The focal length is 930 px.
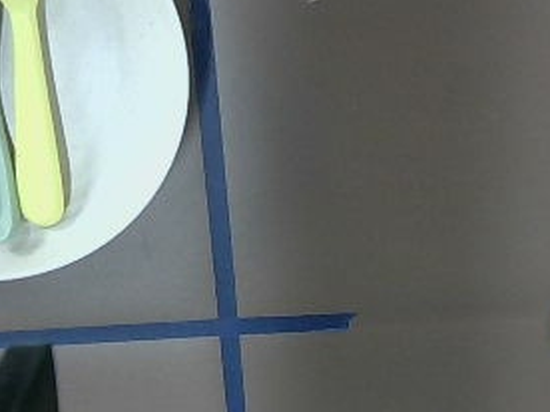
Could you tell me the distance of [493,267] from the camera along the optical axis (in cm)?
45.7

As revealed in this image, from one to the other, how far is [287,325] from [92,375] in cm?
10.4

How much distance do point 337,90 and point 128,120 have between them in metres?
0.096

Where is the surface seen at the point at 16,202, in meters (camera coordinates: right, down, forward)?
(-0.119, -0.002, 0.431)

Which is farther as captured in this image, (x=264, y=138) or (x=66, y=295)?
(x=66, y=295)

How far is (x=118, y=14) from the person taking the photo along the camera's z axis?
404 millimetres

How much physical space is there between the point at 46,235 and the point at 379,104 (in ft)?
0.545

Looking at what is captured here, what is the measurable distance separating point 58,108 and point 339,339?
0.590 ft

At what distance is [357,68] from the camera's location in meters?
0.417

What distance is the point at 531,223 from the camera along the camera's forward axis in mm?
447

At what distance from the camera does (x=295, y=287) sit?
1.518ft

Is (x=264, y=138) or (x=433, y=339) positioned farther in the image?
(x=433, y=339)

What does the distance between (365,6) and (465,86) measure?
0.193 ft

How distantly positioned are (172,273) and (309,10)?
0.146 meters

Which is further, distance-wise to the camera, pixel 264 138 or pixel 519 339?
pixel 519 339

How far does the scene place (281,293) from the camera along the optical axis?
46.4 centimetres

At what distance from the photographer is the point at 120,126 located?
1.388 ft

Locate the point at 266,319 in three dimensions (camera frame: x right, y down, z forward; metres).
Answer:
(-0.005, 0.056, 0.470)

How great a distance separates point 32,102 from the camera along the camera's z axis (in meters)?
0.410

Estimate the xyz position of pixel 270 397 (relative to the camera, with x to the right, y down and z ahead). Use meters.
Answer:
(-0.003, 0.098, 0.489)

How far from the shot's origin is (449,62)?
41.6cm
